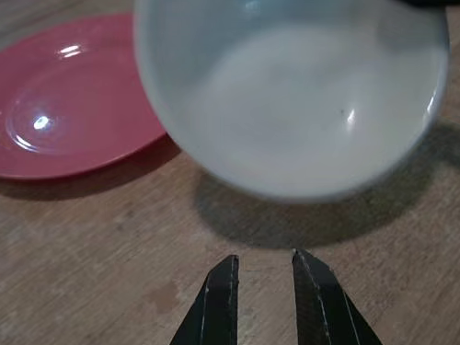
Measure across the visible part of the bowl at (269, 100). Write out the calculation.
Actual size ≈ 13.6 cm
Edges: (149, 100), (441, 100)
Size in the image = 441 - 149 = 292 px
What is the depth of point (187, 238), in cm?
22.0
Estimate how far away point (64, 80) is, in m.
0.334
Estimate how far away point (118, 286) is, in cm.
20.5
